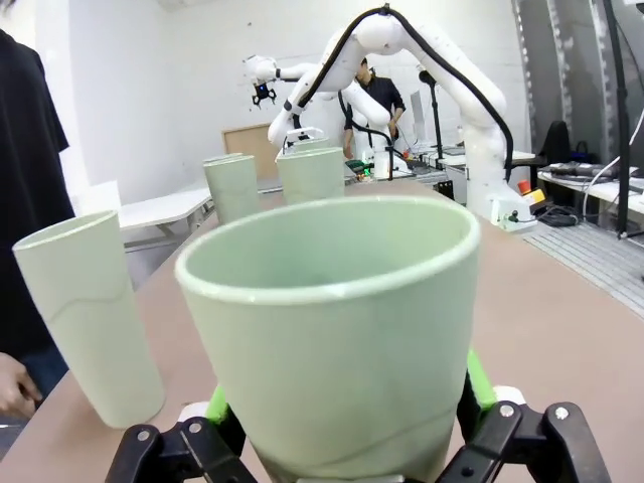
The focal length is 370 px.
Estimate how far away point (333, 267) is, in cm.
13.2
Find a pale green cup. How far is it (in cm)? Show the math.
Position in the image: (231, 175)
Edges: (212, 193), (256, 182)
Span in the image = sqrt((256 - 212)^2 + (193 - 182)^2) = 45 px
True span: about 7.4 cm
Depth = focal length * true span / span in the image = 370 * 7.4 / 45 = 60.8 cm
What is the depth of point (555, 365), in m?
0.24
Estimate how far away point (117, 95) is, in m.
2.05
